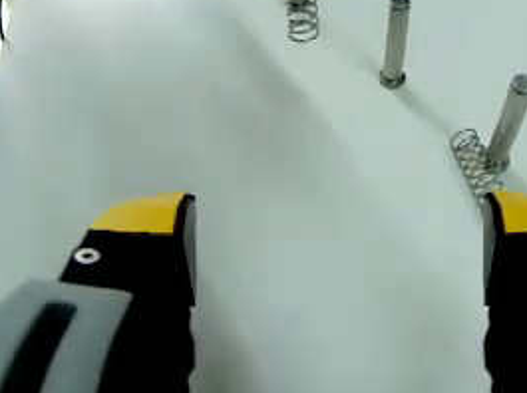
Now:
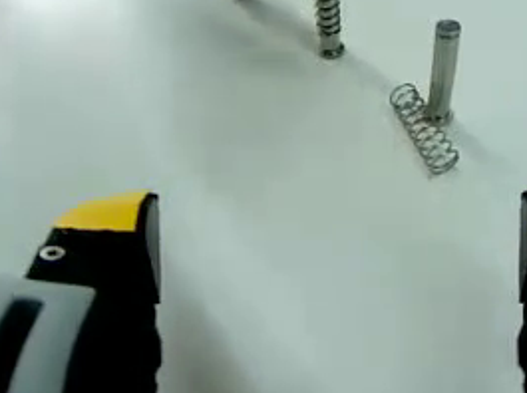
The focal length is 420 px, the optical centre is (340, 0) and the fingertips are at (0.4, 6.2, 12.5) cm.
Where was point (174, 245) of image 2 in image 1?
[208, 245]
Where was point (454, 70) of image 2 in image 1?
[520, 122]
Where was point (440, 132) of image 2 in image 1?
[494, 176]
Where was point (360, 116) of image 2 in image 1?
[416, 152]
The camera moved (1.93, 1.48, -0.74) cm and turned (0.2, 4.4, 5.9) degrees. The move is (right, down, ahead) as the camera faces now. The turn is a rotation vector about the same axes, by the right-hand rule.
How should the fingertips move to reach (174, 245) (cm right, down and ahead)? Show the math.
In image 1: (208, 245)
Lens distortion: too large to triangulate
Depth by eye ~ 14.7 cm
Right of the camera ~ -7.1 cm
Down from the camera ~ 10.5 cm
Offset = (right, down, depth) - fingertips = (-7.1, 10.5, 14.7) - (0.4, 6.2, 12.5) = (-7.5, 4.3, 2.2) cm
Is that point where the fingertips would close? no
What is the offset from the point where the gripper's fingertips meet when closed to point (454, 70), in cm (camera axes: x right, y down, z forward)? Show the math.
In image 1: (520, 122)
Lens distortion: too large to triangulate
Depth by eye ~ 18.9 cm
Right of the camera ~ 5.3 cm
Down from the camera ~ 3.3 cm
Offset = (right, down, depth) - fingertips = (5.3, 3.3, 18.9) - (0.4, 6.2, 12.5) = (4.9, -2.9, 6.4) cm
Is that point where the fingertips would close? no
